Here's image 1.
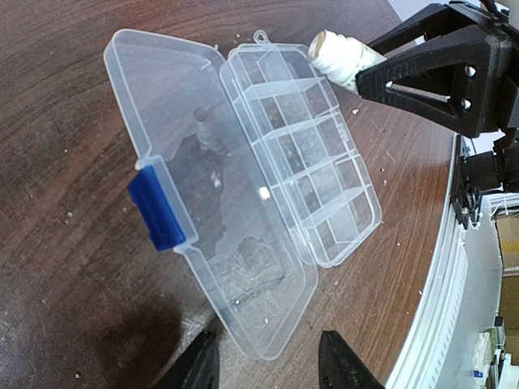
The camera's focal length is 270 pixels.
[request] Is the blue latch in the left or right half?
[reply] left
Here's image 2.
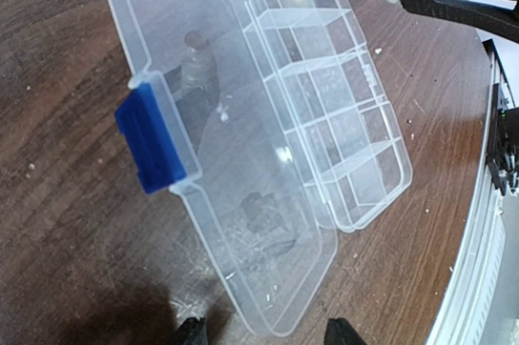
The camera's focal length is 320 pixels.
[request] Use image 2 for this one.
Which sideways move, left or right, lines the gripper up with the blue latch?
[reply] left
